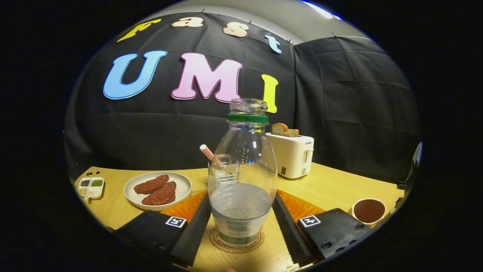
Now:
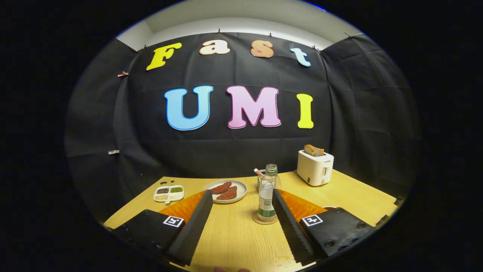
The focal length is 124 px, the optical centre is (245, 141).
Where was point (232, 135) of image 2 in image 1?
[176, 108]
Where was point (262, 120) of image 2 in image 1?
[217, 93]
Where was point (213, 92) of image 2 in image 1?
[165, 57]
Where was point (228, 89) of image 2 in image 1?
[184, 55]
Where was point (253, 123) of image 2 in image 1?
[205, 95]
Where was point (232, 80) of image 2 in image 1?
[192, 48]
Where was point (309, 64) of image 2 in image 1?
[280, 52]
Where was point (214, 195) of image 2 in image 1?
[140, 196]
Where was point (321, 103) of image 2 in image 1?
[286, 89]
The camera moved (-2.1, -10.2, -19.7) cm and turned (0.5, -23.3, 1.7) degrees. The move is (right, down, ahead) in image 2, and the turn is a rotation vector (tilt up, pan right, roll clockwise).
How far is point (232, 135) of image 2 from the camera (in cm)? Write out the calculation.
Same point in image 1: (176, 108)
Lens distortion: too large to triangulate
Depth by eye ~ 70.4 cm
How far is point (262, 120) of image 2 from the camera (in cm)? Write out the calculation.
Same point in image 1: (217, 93)
Lens distortion: too large to triangulate
Depth by eye ~ 73.7 cm
